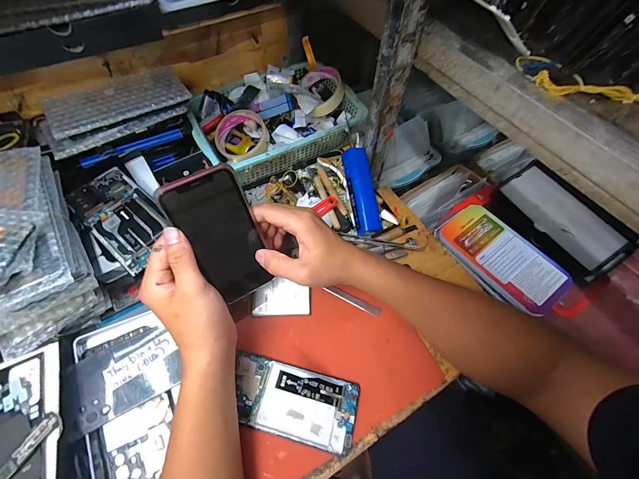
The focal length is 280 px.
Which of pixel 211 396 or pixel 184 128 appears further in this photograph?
pixel 184 128

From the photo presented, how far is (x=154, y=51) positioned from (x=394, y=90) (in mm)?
350

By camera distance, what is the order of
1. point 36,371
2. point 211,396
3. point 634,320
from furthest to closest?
point 634,320 > point 36,371 > point 211,396

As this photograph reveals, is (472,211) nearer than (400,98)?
No

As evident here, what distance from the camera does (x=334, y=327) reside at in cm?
36.6

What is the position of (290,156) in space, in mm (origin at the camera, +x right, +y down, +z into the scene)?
(-47, -135, 461)

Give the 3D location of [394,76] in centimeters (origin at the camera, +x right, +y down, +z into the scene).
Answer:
(8.6, -18.6, 32.3)

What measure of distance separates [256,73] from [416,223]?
14.95 inches

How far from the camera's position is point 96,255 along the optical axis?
0.341 metres

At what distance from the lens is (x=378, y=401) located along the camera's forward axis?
1.069ft

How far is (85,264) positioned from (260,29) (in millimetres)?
426

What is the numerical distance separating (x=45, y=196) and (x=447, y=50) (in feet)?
1.489

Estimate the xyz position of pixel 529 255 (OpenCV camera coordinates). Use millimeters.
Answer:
(313, 23, 422)

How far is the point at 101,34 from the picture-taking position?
0.982 ft

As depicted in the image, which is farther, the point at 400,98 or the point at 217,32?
the point at 217,32

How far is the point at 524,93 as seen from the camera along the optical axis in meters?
0.243

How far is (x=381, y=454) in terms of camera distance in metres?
0.481

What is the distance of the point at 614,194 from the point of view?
0.722 feet

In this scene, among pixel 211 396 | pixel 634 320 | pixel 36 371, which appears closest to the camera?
pixel 211 396

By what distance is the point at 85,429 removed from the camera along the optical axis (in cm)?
28.1

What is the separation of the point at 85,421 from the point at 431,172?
765mm

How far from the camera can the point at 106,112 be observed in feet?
1.181

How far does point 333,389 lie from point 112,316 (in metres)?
0.296
